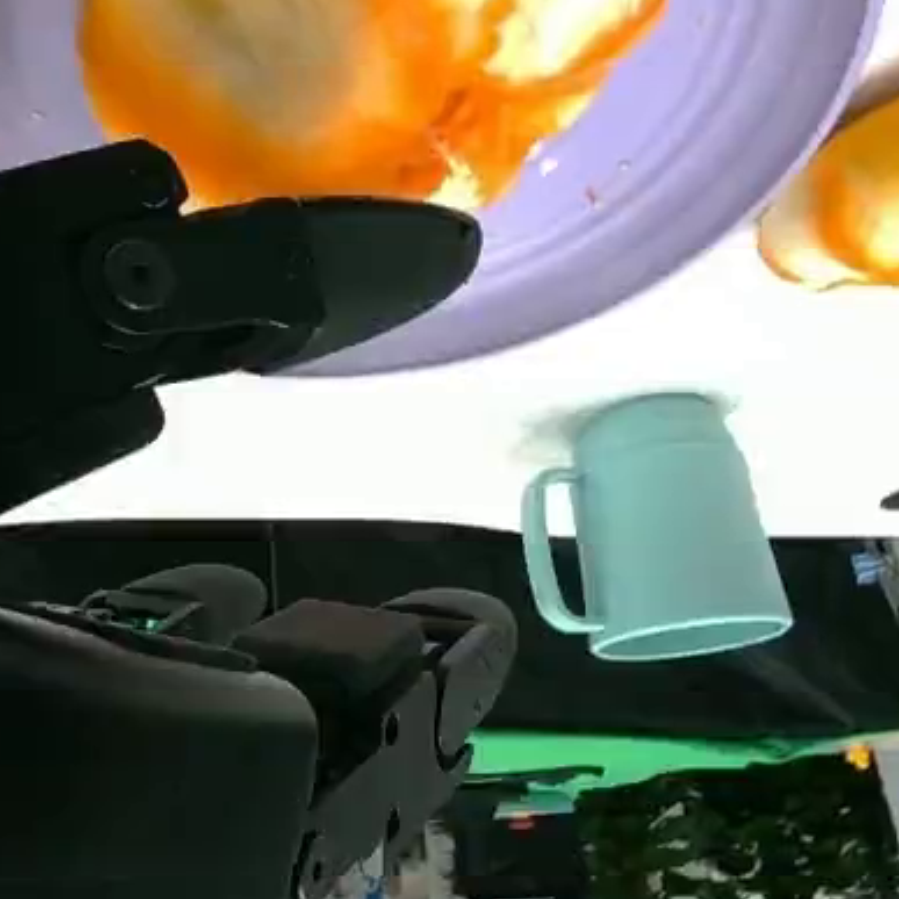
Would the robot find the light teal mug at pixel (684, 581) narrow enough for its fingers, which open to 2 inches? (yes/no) no
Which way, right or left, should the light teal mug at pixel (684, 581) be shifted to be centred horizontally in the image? left
